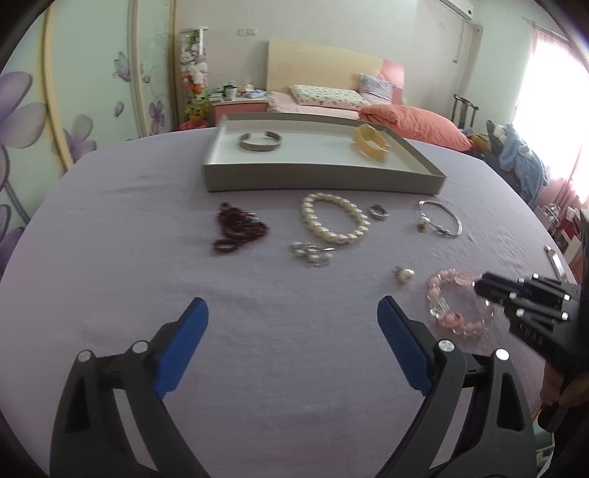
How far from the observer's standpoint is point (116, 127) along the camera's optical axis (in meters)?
0.794

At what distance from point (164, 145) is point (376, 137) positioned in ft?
1.254

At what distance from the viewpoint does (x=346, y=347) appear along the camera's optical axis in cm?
14.0

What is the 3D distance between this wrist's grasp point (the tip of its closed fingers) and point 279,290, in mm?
38

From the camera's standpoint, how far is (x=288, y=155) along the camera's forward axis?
31.3 centimetres

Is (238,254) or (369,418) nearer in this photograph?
(369,418)

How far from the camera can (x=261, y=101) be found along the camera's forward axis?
162.4 centimetres

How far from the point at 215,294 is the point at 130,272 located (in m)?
0.085

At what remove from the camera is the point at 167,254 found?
0.177m

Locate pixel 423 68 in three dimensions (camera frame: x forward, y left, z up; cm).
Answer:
(177.7, -156.6, 206.0)

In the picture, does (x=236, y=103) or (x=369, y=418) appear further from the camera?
(x=236, y=103)

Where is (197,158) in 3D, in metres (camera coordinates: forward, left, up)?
(0.294, 0.140, 0.120)

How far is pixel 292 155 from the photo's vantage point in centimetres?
31.4

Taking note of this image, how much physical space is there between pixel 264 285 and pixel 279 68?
2180mm

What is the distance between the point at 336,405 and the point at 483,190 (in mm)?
511

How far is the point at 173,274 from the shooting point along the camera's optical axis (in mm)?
164

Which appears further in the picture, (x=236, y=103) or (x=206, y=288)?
(x=236, y=103)

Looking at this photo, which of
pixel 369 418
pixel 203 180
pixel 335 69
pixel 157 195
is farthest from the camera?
pixel 335 69

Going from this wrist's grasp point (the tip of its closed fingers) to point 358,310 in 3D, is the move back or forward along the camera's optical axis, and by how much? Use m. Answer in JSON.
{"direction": "forward", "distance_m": 0.030}

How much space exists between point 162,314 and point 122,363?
0.310 ft

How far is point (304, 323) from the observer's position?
0.150m

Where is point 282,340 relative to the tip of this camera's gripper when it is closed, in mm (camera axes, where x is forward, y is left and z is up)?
(10, 7, -32)

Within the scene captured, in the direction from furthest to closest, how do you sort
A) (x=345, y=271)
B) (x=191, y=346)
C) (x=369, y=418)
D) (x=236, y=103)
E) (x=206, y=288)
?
(x=236, y=103) > (x=345, y=271) > (x=206, y=288) > (x=369, y=418) > (x=191, y=346)

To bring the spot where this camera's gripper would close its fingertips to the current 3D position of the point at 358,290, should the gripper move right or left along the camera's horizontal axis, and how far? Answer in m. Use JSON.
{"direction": "right", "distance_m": 0.052}

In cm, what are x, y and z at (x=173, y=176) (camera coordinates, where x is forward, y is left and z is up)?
(26.0, 15.7, 8.4)

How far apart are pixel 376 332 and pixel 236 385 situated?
103 mm

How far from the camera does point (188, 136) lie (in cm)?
35.1
